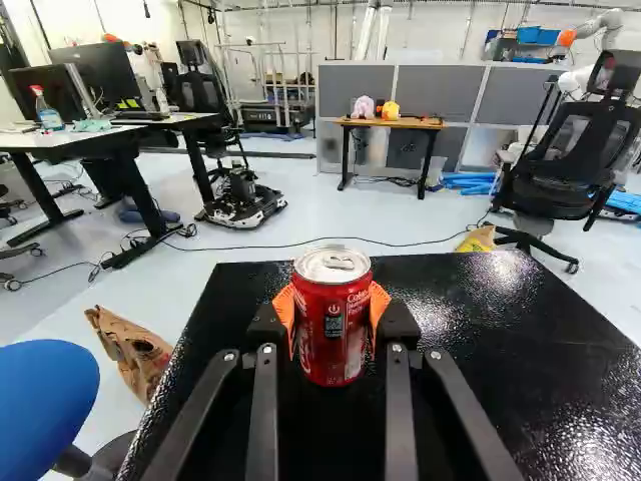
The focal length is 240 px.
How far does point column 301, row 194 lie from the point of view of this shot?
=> Roughly 256 cm
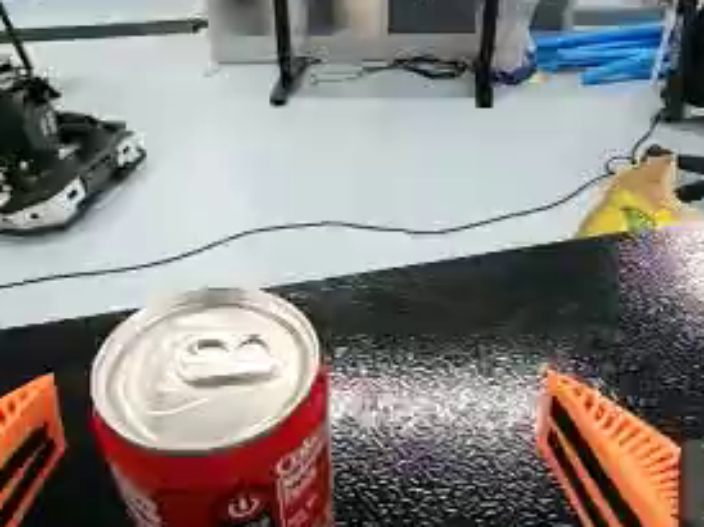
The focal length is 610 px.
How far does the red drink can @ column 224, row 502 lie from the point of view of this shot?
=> Roughly 14 cm
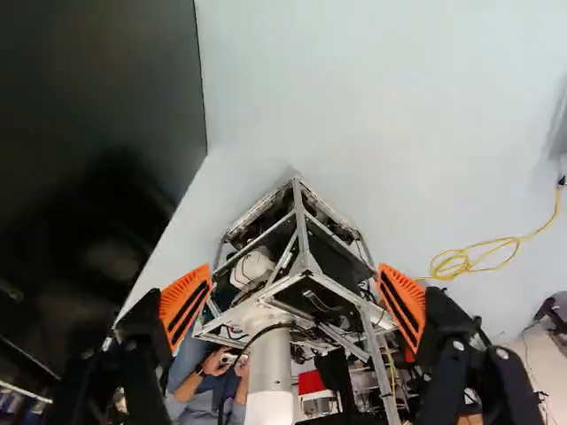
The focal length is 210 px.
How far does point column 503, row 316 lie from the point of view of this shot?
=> Roughly 205 cm
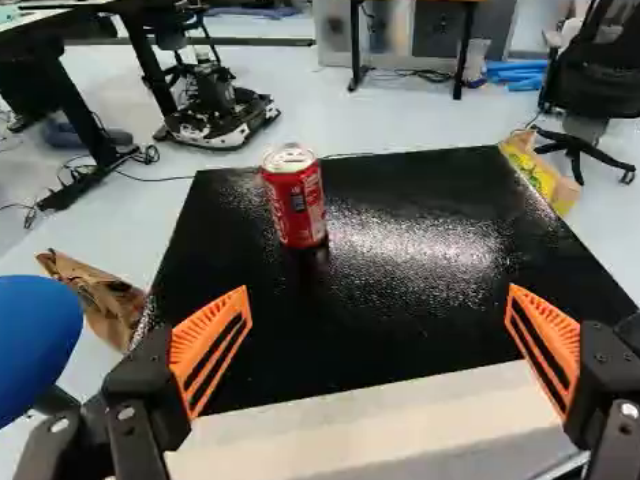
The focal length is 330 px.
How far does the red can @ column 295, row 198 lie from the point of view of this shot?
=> Roughly 32 cm
